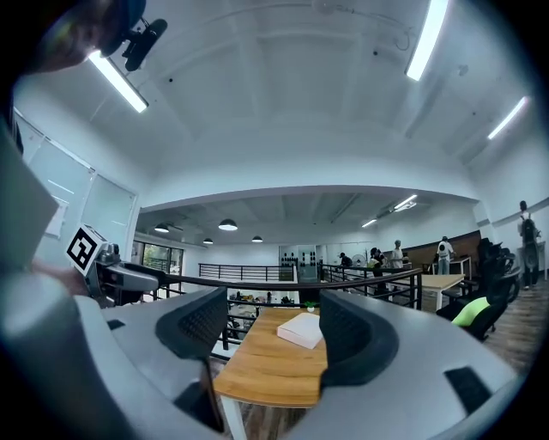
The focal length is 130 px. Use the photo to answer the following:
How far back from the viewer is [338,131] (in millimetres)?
1756

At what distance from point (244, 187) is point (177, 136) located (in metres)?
2.10

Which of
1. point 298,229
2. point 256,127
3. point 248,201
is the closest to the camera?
point 256,127

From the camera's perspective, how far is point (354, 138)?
1683 millimetres

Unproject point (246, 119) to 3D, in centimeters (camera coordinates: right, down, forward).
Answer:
(-50.4, -198.9, 201.3)

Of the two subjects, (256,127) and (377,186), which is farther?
(256,127)

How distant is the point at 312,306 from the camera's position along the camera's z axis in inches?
41.29

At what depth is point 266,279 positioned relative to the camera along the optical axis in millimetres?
6796

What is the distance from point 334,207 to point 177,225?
683.6cm

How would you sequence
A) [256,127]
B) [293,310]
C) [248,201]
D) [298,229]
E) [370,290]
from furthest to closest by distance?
1. [298,229]
2. [248,201]
3. [370,290]
4. [256,127]
5. [293,310]

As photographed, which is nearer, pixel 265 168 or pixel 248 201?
pixel 265 168

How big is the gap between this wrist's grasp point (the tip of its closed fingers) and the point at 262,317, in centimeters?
111.9

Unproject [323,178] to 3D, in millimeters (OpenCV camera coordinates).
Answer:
(635, -595, 1533)

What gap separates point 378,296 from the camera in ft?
3.69

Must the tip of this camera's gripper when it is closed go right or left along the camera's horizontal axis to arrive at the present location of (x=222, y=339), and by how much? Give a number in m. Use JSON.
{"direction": "left", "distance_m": 0.620}

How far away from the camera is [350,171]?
4.982ft

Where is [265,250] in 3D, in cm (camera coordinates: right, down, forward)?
(-45.2, 140.5, 717.9)

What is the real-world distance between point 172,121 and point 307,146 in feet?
8.22

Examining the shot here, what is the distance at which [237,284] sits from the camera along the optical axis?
1.41 m

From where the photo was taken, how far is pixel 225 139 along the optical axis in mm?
2022

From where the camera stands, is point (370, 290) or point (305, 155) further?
point (370, 290)

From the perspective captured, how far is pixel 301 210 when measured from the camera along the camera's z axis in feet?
19.31

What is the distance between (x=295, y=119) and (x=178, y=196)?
238.4cm

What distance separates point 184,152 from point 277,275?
6.68 m

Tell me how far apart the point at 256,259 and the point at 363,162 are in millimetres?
6594

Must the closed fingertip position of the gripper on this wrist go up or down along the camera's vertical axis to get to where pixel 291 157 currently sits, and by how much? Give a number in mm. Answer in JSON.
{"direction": "up", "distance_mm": 1002}

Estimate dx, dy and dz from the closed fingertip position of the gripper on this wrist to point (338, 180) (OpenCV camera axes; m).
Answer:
(0.825, -0.614, 1.391)
